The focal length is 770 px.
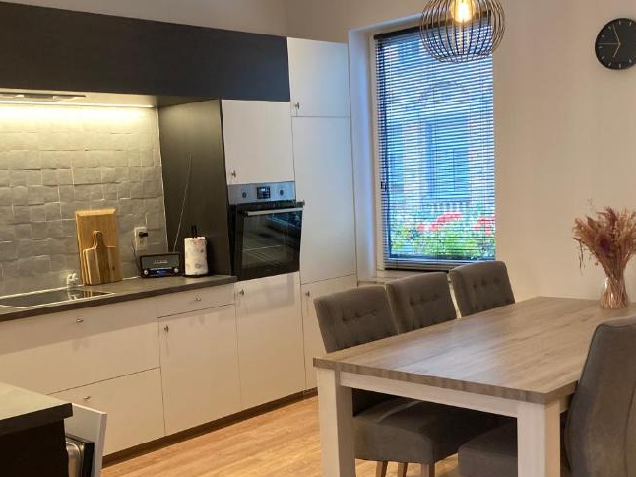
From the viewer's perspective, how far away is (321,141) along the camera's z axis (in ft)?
16.6

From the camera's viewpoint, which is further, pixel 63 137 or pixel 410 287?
pixel 63 137

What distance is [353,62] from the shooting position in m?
5.25

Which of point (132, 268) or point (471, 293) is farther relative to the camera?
point (132, 268)

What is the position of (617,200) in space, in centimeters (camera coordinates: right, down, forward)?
(156, -19, 406)

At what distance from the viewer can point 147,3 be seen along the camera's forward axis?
4735mm

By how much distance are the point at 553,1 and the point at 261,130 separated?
1770 millimetres

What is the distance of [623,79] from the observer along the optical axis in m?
4.00

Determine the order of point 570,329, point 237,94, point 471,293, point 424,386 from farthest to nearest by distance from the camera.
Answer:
1. point 237,94
2. point 471,293
3. point 570,329
4. point 424,386

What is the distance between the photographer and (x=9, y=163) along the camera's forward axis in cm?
410

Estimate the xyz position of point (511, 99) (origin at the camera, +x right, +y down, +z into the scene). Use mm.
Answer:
(1100, -789, 4460)

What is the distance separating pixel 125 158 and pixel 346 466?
99.8 inches

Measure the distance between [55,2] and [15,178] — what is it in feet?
3.33

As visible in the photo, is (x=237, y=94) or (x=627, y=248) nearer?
(x=627, y=248)

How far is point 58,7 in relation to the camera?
4.30 meters

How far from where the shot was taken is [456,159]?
4.93 meters

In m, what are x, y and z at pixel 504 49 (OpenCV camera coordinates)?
(1.06, -1.07, 4.47)

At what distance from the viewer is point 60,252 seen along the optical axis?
4.31 m

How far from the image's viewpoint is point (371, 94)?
532 cm

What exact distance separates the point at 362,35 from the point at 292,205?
135cm

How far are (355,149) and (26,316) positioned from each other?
102 inches

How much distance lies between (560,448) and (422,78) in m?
3.09

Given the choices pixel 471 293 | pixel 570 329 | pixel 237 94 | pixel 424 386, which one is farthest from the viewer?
pixel 237 94
